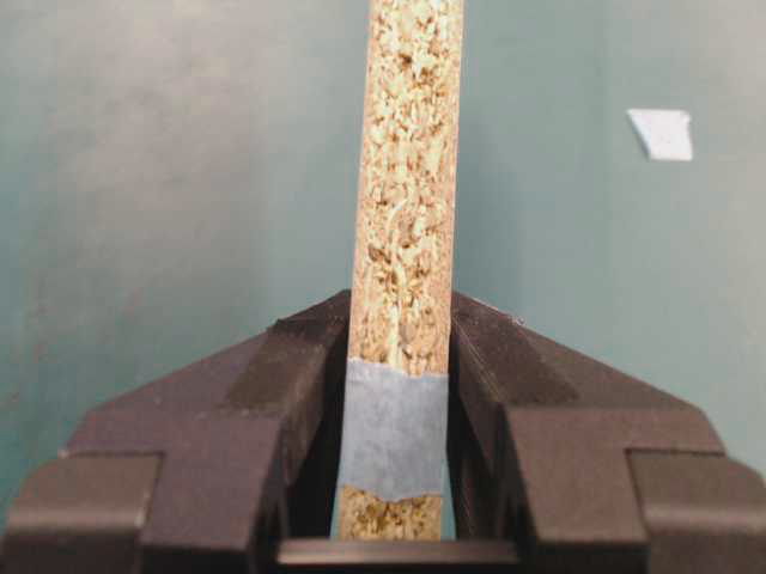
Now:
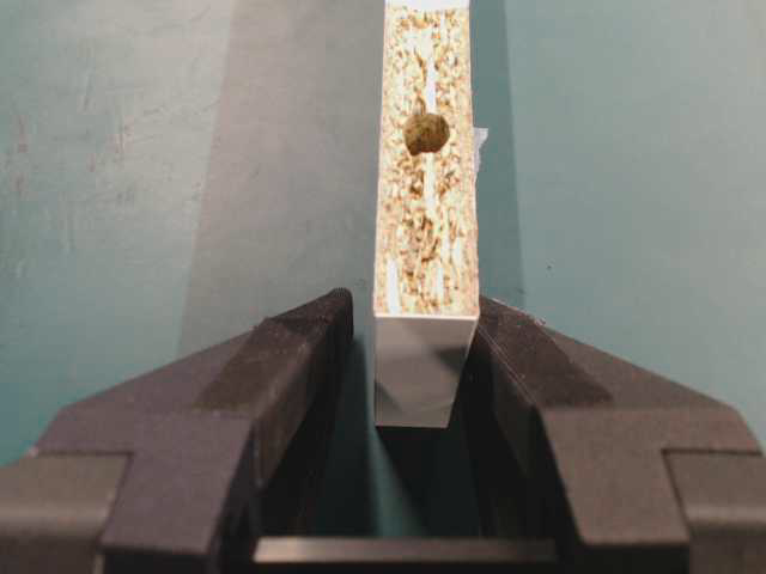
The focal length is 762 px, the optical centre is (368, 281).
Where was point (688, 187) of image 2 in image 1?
hidden
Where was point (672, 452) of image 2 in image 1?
on the gripper
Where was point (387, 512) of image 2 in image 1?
out of view
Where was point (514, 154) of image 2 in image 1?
hidden
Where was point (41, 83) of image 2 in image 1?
[70, 262]
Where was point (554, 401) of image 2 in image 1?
on the gripper
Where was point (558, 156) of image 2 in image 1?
hidden
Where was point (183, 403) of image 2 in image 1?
on the gripper
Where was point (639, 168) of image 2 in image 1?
hidden
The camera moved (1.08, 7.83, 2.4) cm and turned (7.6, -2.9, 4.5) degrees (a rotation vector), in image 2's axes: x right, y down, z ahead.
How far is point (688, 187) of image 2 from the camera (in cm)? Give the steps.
In image 1: hidden, so can't triangulate
Depth by eye ≈ 17.5 cm
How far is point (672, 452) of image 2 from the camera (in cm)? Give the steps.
In image 1: it moves with the camera, so can't triangulate
Depth by eye ≈ 7.3 cm
